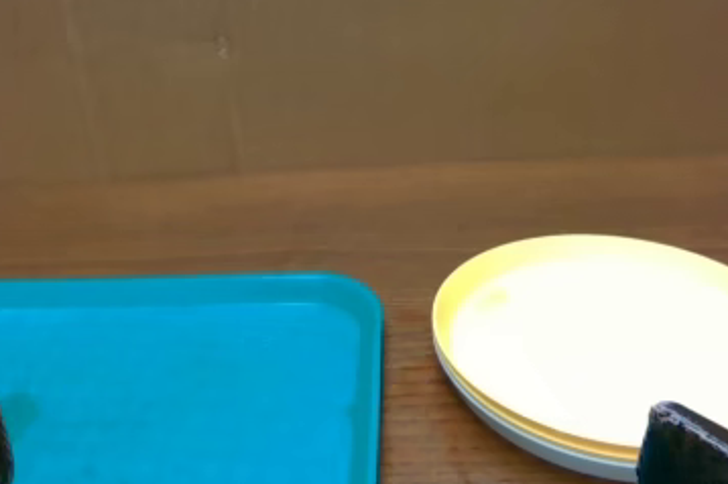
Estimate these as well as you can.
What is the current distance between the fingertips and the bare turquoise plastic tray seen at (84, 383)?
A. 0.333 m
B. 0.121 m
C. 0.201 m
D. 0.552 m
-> A
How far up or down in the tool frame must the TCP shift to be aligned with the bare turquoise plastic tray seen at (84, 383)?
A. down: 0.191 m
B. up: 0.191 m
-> A
